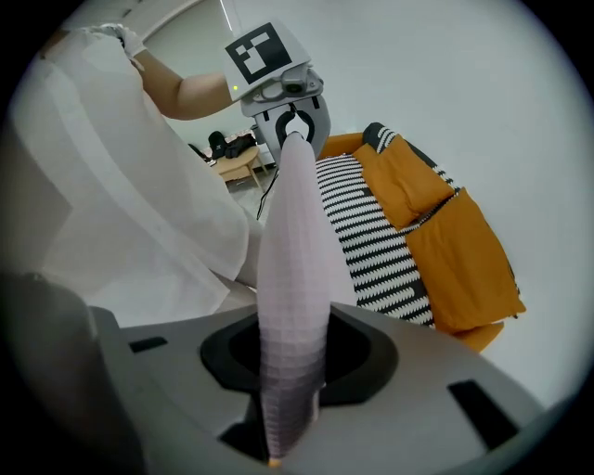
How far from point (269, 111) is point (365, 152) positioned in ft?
3.329

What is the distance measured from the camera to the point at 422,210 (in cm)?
49.6

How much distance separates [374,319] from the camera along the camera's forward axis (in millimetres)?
64

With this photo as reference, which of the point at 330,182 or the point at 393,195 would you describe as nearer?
the point at 393,195

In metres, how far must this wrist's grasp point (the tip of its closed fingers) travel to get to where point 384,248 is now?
0.604

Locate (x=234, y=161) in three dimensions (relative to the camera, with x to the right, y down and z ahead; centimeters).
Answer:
(-64.0, -74.3, 125.0)

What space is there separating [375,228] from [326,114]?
596mm

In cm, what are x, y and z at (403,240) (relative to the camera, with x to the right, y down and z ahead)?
(48.5, 2.4, 55.8)

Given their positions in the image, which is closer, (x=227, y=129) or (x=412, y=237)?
(x=412, y=237)

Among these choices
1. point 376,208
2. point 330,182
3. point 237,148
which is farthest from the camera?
point 237,148

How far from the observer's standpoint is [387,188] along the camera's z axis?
62.5cm

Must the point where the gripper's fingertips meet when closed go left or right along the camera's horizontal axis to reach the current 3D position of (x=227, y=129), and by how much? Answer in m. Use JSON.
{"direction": "left", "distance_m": 0.851}

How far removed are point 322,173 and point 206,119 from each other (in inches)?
64.11

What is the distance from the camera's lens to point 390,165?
2.010 feet

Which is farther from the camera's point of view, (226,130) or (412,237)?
(226,130)

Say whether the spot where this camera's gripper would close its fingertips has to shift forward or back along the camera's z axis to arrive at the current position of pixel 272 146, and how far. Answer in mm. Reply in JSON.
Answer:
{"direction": "forward", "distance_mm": 73}

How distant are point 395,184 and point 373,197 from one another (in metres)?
0.157

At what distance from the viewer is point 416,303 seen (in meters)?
0.418

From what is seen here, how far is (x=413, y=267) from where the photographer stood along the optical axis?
0.488m

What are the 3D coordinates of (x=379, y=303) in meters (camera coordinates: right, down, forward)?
(0.308, 0.260, 0.459)

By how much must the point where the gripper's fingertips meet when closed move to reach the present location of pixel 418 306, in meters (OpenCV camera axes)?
(0.473, 0.223, 0.304)

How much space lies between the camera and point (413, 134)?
1.853 feet

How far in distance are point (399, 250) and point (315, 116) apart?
2.030 feet

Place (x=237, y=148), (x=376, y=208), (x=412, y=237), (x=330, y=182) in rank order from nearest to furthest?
1. (x=412, y=237)
2. (x=376, y=208)
3. (x=330, y=182)
4. (x=237, y=148)

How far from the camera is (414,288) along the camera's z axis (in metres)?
0.447

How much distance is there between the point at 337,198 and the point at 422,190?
1.447ft

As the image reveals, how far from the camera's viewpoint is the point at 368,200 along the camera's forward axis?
72.2cm
